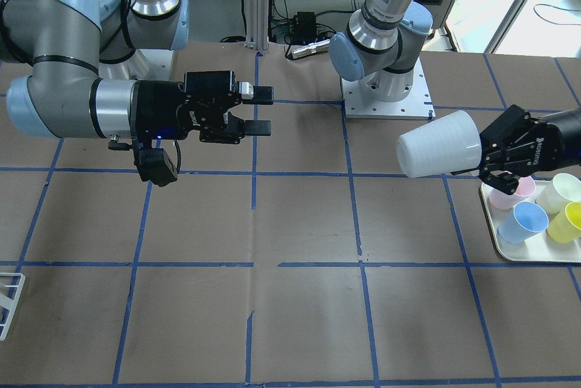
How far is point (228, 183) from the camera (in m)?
0.95
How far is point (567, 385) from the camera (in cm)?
75.9
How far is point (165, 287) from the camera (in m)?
0.82
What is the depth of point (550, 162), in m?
0.51
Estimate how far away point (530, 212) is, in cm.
88.0
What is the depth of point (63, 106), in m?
0.47
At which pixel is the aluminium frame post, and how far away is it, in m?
(256, 11), 1.092 m
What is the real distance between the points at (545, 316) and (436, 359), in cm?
26.9
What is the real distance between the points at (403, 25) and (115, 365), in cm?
95.2
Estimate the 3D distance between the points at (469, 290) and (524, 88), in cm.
69.5
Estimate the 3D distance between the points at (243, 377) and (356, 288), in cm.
28.9
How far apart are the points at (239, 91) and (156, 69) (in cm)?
75.9
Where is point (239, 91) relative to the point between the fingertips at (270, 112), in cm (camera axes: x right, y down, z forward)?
-3.5, -1.1, -6.0
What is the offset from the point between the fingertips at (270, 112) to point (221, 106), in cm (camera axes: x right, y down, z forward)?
-5.8, 0.5, -4.8
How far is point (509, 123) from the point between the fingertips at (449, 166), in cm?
8.6
